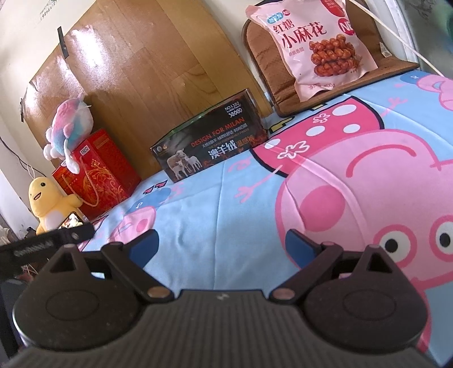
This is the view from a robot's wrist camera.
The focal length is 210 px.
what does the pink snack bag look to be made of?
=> Thin plastic film
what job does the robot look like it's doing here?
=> Probably packing a snack bag into a box
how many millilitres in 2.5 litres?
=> 2.5 litres is 2500 millilitres.
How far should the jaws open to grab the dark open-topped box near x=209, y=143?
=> ~87 millimeters
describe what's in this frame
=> A black gripper is over a table with a colorful blue and pink patterned cover, with a dark box, a pink snack bag and some plush toys towards the back.
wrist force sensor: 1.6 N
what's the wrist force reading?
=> 1.6 N
